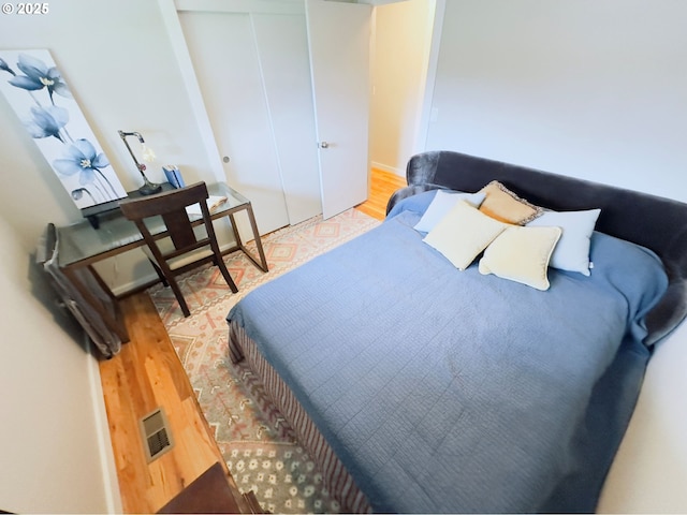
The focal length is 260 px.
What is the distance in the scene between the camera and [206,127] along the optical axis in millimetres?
2045

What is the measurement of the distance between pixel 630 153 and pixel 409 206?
1279 millimetres

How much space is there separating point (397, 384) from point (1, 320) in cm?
161

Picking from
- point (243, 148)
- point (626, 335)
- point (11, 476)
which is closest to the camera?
point (11, 476)

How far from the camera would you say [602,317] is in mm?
1267

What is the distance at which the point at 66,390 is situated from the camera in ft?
4.05

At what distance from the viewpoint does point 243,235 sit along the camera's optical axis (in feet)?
8.80

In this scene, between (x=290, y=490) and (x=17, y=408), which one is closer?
(x=17, y=408)

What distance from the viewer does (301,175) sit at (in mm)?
2787

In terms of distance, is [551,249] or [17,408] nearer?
[17,408]

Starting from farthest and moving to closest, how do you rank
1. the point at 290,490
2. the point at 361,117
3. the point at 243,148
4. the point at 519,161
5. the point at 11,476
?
1. the point at 361,117
2. the point at 243,148
3. the point at 519,161
4. the point at 290,490
5. the point at 11,476

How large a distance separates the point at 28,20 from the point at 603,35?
303cm

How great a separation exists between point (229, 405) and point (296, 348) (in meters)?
0.68

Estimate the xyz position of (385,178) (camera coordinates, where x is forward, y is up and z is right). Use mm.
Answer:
(4105, 1239, 666)

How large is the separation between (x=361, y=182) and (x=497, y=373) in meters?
2.62

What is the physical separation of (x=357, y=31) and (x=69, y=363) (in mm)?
3231

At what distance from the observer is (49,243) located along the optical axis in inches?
62.6

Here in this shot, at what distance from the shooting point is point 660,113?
133cm

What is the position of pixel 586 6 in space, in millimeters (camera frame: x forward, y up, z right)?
(1382, 1325, 1285)

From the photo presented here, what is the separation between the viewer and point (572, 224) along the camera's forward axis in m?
1.49

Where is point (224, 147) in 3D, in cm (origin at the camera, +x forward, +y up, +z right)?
(224, 94, -102)

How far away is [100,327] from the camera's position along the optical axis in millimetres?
1579

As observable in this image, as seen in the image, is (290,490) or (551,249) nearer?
(290,490)
